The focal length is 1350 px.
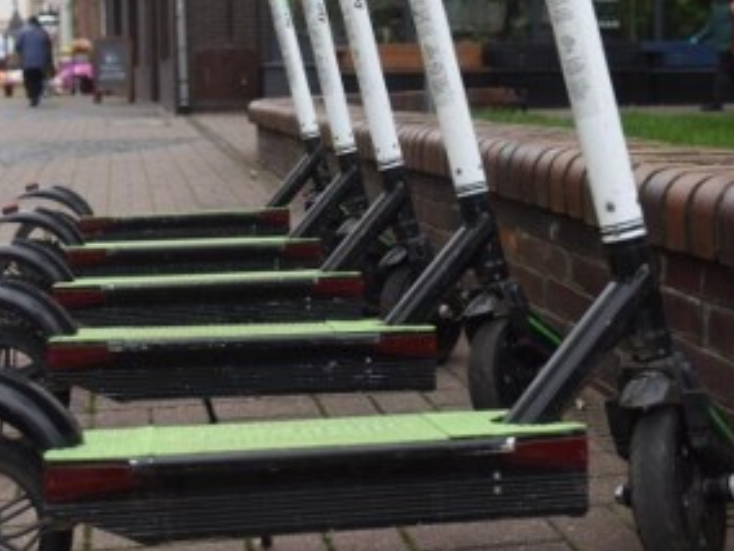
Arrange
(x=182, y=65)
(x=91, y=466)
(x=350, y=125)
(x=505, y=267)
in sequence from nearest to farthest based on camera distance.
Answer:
(x=91, y=466), (x=505, y=267), (x=350, y=125), (x=182, y=65)

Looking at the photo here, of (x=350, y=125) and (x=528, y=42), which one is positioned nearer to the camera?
(x=350, y=125)

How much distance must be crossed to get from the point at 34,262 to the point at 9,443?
1.75 m

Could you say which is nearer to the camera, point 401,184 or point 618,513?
point 618,513

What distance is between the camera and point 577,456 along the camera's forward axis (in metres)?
2.77

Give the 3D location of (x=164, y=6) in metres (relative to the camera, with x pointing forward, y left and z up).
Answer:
(23.11, 3.51, 4.65)

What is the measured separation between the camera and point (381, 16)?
2007cm

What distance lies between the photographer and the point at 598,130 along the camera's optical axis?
2.90 meters

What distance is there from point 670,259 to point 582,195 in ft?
1.56

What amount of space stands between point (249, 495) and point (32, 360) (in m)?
1.46

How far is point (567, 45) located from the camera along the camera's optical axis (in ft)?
9.44

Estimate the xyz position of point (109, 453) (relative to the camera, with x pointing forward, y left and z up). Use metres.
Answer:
(2.65, 0.50, -0.34)

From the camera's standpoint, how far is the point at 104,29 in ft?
116

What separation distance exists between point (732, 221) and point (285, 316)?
5.37 ft

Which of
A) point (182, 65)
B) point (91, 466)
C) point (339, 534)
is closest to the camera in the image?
point (91, 466)

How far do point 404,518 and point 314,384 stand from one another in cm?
95

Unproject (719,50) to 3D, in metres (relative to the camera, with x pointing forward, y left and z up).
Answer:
(17.16, -4.51, 2.87)

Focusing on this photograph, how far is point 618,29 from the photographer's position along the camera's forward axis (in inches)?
830

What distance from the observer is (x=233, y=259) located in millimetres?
5063

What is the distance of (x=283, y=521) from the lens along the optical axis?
2668mm

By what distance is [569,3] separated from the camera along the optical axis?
2.86 metres

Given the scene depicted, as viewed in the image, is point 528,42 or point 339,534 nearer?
point 339,534

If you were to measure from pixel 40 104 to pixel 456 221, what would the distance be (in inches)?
970
